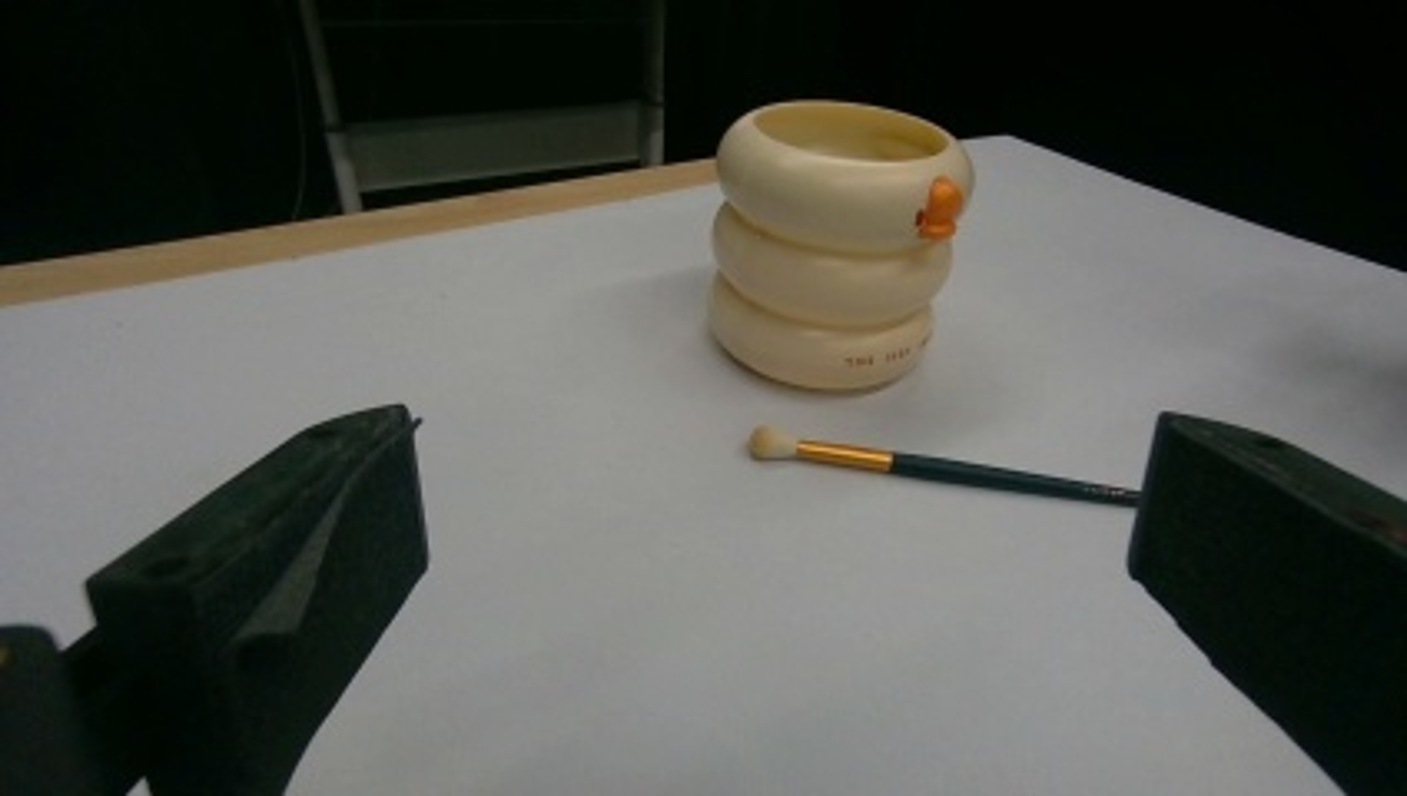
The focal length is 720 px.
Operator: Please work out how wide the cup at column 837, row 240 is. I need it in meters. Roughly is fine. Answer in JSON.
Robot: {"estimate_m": 0.09}
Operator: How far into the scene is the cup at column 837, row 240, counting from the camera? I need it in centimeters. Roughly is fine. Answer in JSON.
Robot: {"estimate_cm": 27}
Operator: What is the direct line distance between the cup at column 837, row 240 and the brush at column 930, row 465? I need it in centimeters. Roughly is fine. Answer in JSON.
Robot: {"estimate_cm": 9}
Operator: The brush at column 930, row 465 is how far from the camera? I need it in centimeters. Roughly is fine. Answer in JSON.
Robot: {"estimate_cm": 27}
